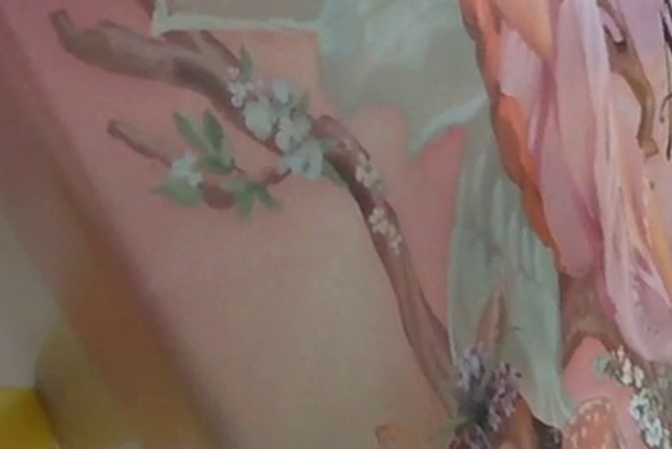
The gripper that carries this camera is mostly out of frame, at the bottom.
What is the two-direction offset between the gripper axis and the tin at (x=350, y=45), in centimeters?
0.4 centimetres left, 4.4 centimetres up
Along the gripper's pointing direction, how far is the fingertip plane from the tin at (x=350, y=45), in centimeters?
1.0 centimetres
